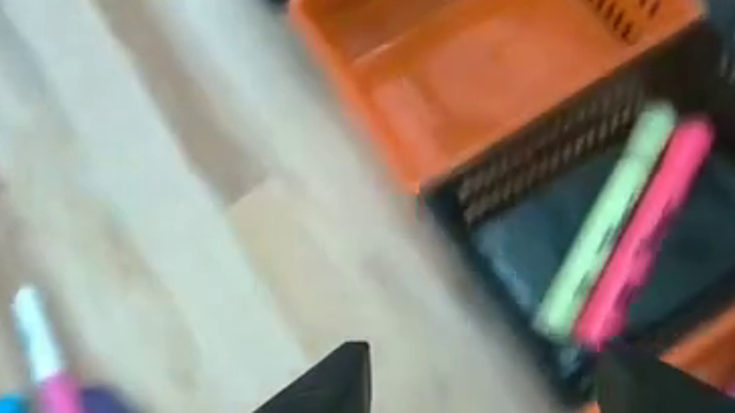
Would nudging the pink marker at pixel <51, 379> a little to the left in the camera's view make the gap between the pink marker at pixel <51, 379> and the gripper larger or smaller?
Larger
Scanning the image from left to right, is the pink highlighter at pixel <628, 268> passed before the pink marker at pixel <51, 379>?
No
To slip past the green marker at pixel <650, 134> without contact, should the gripper travel along the left or right part of the frame?
Left
After giving the photo a quarter turn to the right, is the gripper below or above the pink highlighter at pixel <628, 268>?
Above
